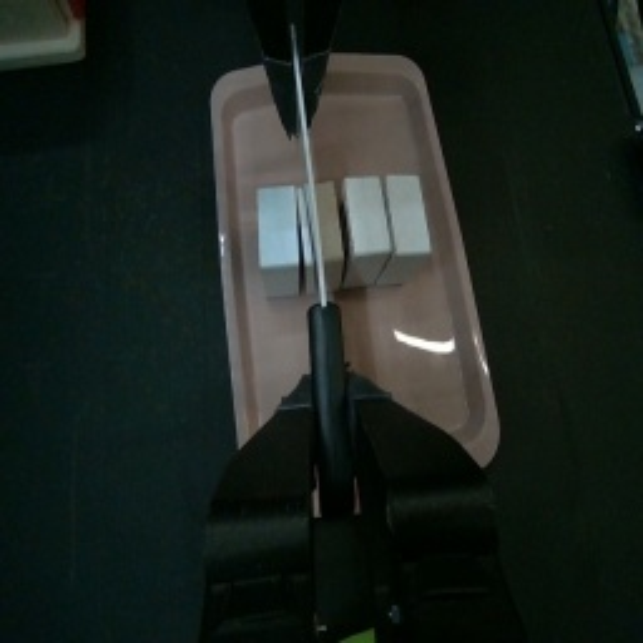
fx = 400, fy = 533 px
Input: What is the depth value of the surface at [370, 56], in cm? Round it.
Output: 27 centimetres.
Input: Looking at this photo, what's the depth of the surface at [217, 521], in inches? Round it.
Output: 3 inches.
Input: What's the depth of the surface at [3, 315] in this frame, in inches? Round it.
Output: 9 inches.
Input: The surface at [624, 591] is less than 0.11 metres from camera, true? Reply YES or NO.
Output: NO.
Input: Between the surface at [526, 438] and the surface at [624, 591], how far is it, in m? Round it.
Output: 0.08 metres.
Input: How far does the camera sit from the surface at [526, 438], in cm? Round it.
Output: 23 centimetres.
